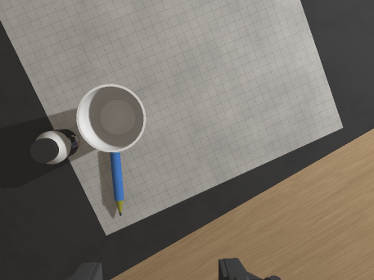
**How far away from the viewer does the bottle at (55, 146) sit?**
0.363 m

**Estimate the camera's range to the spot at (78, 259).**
0.487 m

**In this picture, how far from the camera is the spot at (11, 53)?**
0.444 m

